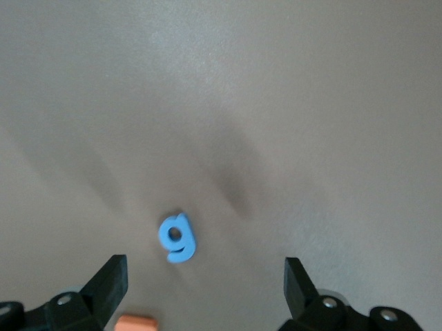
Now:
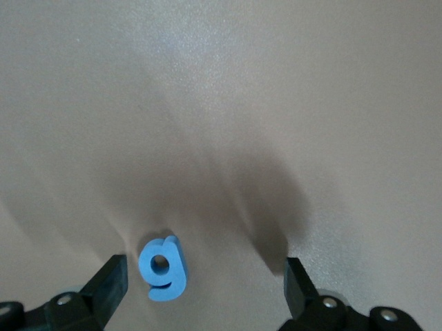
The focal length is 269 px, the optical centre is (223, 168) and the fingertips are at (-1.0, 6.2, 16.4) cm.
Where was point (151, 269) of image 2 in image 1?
[168, 238]
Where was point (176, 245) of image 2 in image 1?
[186, 219]
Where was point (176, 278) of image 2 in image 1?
[187, 244]
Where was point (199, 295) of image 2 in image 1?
[205, 258]
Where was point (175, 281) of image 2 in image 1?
[186, 247]
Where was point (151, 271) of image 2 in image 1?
[168, 239]
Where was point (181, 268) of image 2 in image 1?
[191, 237]
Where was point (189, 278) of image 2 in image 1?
[197, 244]
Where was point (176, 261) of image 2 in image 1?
[187, 231]
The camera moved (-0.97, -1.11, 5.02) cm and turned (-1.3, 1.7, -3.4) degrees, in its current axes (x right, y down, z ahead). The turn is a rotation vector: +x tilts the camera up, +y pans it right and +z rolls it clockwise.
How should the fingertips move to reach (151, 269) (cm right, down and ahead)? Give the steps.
In image 1: (168, 238)
Lens distortion: small
Corrected for the turn = (168, 238) rotated by (1.3, -1.7, 3.4) degrees = (156, 228)
Shift in y = 228 − 269 = -41 px
Pixels from centre = 228 − 168 = 60 px
Depth = (focal length × move down − pixels from centre × move ahead) ÷ shift = (269 × (-1.11) − 60 × 5.02) ÷ (-41) = (-298.59 − 301.2) ÷ (-41) = -599.79 ÷ (-41) = 14.6 cm
Right of the camera = (x − centre x) × depth ÷ focal length = (151 − 223) × 14.6 ÷ 269 = -3.9 cm
Down from the camera = (y − centre y) × depth ÷ focal length = (269 − 168) × 14.6 ÷ 269 = 5.5 cm
From the fingertips = (right, down, depth) − fingertips = (-3.9, 5.5, 14.6) − (-1.0, 6.2, 16.4) = (-2.9, -0.7, -1.8) cm
Between the fingers? maybe
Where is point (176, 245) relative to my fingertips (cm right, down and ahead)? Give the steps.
In image 1: (186, 219)
Lens distortion: small
Corrected for the turn = (186, 219) rotated by (1.3, -1.7, 3.4) degrees = (175, 210)
Shift in y = 210 − 245 = -35 px
Pixels from centre = 210 − 168 = 42 px
Depth = (focal length × move down − pixels from centre × move ahead) ÷ shift = (269 × (-1.11) − 42 × 5.02) ÷ (-35) = (-298.59 − 210.84) ÷ (-35) = -509.43 ÷ (-35) = 14.6 cm
Right of the camera = (x − centre x) × depth ÷ focal length = (176 − 223) × 14.6 ÷ 269 = -2.6 cm
Down from the camera = (y − centre y) × depth ÷ focal length = (245 − 168) × 14.6 ÷ 269 = 4.2 cm
From the fingertips = (right, down, depth) − fingertips = (-2.6, 4.2, 14.6) − (-1.0, 6.2, 16.4) = (-1.6, -2.0, -1.8) cm
Between the fingers? no
